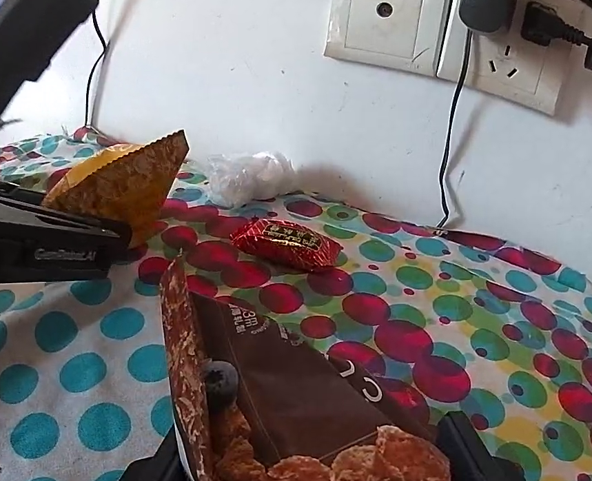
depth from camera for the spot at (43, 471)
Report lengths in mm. 128 mm
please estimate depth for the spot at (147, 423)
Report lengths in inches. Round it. 6 in
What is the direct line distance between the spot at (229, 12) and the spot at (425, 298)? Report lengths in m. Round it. 0.26 m
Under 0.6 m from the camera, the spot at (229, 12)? Yes
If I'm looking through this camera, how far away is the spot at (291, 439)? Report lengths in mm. 83 mm
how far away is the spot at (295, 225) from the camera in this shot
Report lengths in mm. 261 mm
